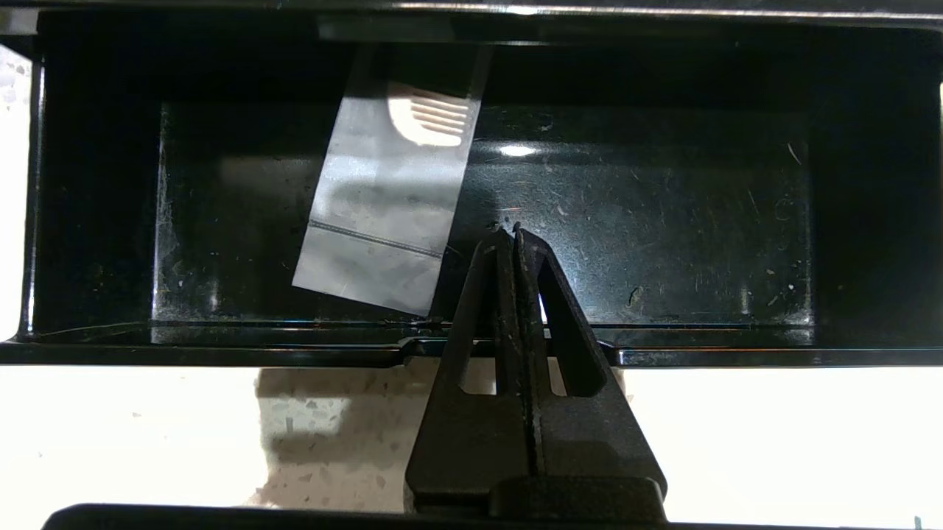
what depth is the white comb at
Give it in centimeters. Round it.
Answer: 13 cm
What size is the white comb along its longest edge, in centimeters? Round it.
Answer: 2 cm
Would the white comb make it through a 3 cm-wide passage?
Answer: Yes
